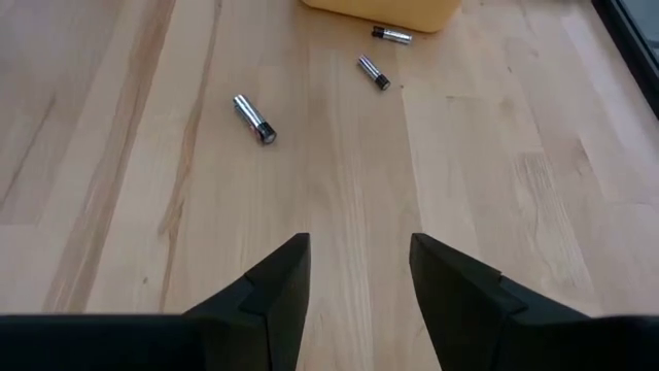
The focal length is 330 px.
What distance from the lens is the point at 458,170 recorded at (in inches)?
11.94

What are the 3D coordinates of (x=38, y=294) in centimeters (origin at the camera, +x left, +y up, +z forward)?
(18.7, -6.8, 21.2)

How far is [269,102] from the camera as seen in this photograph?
0.31 metres

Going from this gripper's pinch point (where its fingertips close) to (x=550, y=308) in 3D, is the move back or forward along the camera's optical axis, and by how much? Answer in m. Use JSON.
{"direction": "back", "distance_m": 0.049}

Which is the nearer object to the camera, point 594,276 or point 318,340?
point 318,340

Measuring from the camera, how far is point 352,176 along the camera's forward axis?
0.931ft

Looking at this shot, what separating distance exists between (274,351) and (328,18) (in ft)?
1.24

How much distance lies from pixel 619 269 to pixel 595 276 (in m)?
0.03

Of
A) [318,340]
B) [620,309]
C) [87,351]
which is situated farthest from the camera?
[620,309]

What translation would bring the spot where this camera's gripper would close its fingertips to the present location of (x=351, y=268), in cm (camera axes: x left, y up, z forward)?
(-0.5, -4.1, 14.0)

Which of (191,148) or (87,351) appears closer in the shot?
(87,351)

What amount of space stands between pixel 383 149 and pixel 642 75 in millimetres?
356

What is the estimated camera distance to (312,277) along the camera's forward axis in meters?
0.24

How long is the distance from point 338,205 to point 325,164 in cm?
3.9

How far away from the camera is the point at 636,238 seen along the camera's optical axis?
0.30 metres

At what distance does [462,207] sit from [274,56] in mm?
230

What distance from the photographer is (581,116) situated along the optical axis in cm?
35.9

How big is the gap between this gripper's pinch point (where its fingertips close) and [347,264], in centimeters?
14.6

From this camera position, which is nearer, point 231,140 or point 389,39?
point 231,140

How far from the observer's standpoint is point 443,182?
0.29m

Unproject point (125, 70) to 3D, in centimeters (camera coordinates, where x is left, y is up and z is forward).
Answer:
(18.6, 10.7, 29.9)

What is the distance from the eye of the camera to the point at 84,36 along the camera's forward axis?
1.017 ft

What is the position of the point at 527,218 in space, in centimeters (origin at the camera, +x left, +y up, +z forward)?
(-17.3, -2.7, 29.1)

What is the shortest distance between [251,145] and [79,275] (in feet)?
0.50

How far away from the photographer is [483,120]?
33.5 cm

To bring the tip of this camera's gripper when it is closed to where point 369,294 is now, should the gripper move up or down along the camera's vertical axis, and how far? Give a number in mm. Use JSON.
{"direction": "down", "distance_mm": 58}

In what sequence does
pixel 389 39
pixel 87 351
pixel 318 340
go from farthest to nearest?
pixel 389 39 > pixel 318 340 > pixel 87 351
